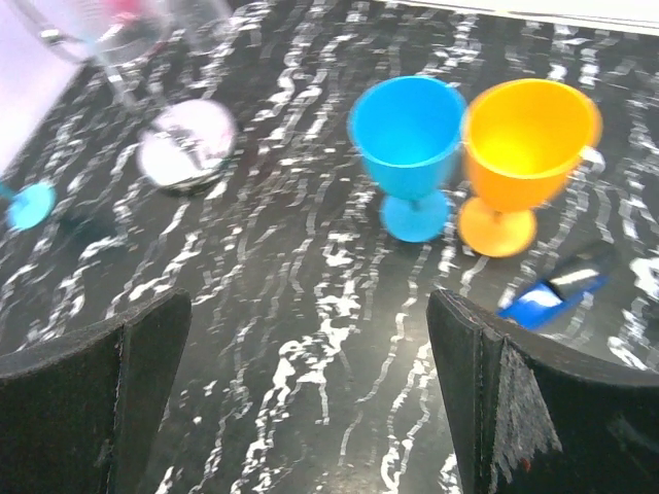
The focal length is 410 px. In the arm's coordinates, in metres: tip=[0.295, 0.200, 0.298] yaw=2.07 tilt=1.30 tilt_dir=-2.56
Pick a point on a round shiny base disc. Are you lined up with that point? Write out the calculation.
Round shiny base disc: pixel (495, 234)
Where the gripper would land, going straight down: (393, 377)
Error right in the picture ≈ 0.116 m
Error up in the picture ≈ 0.138 m
Picture right, in the arm's axes = (cos(yaw), sin(yaw)) = (cos(2.07), sin(2.07)) = (-0.479, 0.878)
Picture up, in the arm's axes = (-sin(yaw), cos(yaw)) = (-0.878, -0.479)
Move = error right * picture right + error up * picture up = 0.116 * (-0.479, 0.878) + 0.138 * (-0.878, -0.479) = (-0.177, 0.036) m
Target = tip + move = (0.295, 0.200) + (-0.177, 0.036) = (0.118, 0.236) m
Length of the move = sqrt((-0.177)^2 + 0.036^2) = 0.181 m
Lined up (within 0.02 m)? 0.181 >= 0.02, so no
